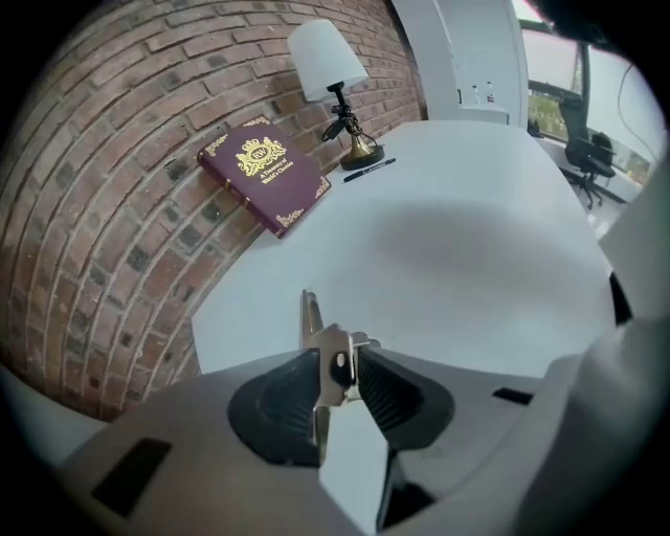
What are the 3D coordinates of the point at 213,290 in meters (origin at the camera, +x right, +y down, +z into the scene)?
(-0.284, 0.050, 0.307)

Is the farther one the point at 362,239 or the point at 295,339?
the point at 362,239

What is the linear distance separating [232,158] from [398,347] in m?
0.366

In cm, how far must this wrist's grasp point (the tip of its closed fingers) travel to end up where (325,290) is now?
9.1

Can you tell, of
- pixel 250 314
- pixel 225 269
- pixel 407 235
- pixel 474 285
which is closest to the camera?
pixel 474 285

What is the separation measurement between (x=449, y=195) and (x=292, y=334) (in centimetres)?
31.0

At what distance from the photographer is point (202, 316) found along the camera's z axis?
26.9 cm

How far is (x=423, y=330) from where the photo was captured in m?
0.127

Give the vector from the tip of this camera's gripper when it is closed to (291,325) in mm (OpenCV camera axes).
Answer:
(-63, 16, 73)

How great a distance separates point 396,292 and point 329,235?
0.147 meters

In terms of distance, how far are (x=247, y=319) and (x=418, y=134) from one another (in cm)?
76.7

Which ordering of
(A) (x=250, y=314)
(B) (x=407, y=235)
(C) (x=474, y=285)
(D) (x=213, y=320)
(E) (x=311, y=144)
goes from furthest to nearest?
(E) (x=311, y=144)
(D) (x=213, y=320)
(A) (x=250, y=314)
(B) (x=407, y=235)
(C) (x=474, y=285)

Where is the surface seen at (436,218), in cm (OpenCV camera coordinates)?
(14.0, -7.1, 19.4)

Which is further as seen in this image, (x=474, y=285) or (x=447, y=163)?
(x=447, y=163)

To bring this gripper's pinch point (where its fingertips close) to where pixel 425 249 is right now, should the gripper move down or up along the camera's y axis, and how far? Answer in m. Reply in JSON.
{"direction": "up", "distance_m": 0.076}

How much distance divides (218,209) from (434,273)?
1.305 ft

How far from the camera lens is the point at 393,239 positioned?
20.1 cm

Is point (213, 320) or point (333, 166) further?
point (333, 166)

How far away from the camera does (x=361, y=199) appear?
28.4cm

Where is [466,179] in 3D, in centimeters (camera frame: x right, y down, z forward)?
(24.0, -16.5, 21.7)

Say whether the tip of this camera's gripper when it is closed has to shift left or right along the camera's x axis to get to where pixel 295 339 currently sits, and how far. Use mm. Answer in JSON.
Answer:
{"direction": "left", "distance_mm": 55}

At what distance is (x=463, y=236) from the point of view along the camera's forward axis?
162mm

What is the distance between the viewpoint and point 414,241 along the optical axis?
7.34 inches

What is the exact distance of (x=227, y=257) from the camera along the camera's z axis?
0.322 m

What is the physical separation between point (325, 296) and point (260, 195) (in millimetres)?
209

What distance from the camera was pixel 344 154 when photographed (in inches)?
18.91

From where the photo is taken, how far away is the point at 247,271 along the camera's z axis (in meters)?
0.290
